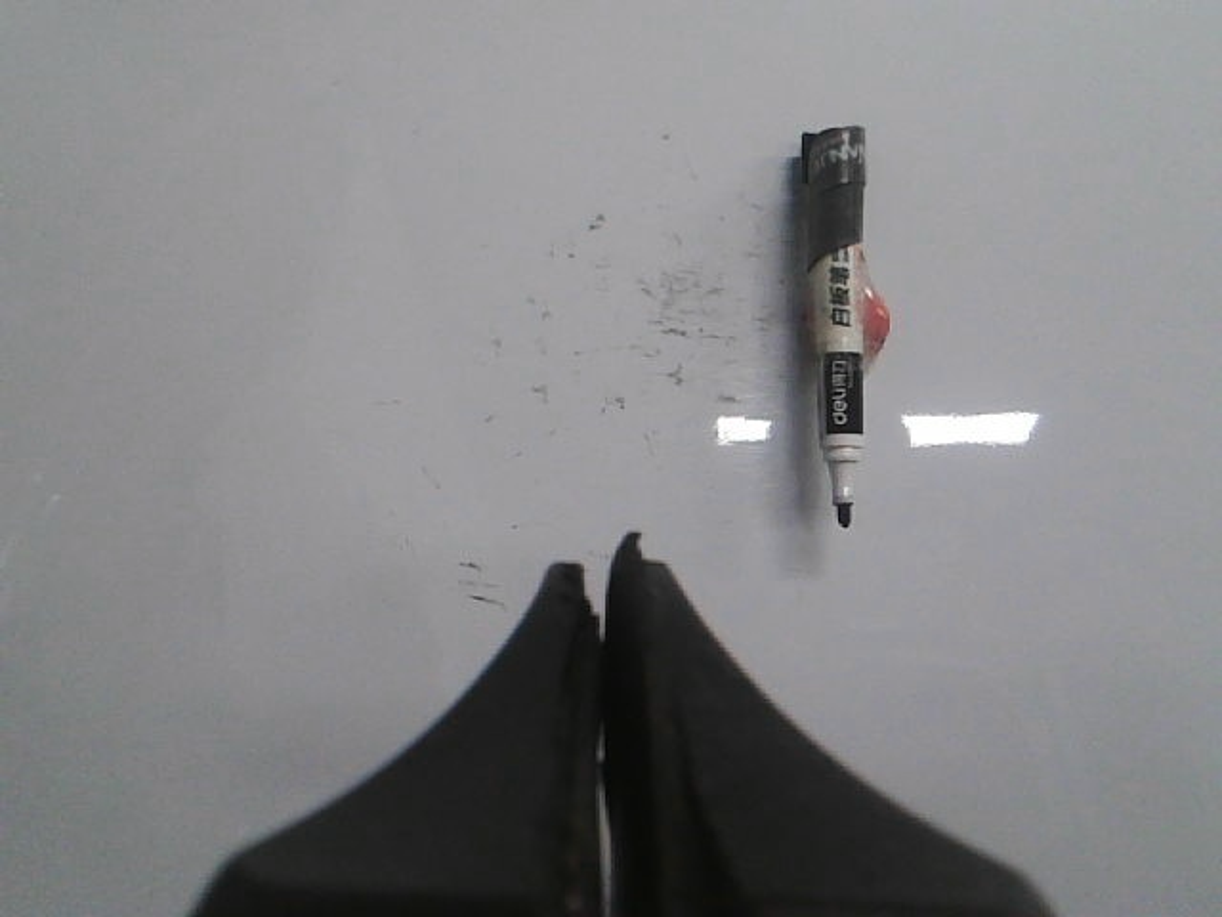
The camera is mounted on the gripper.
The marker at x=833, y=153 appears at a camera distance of 33 centimetres.
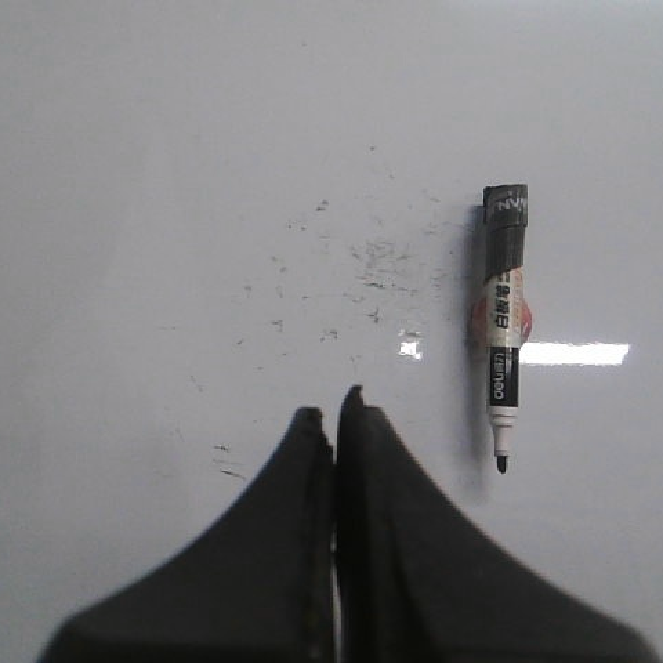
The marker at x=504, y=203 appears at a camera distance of 33 centimetres.
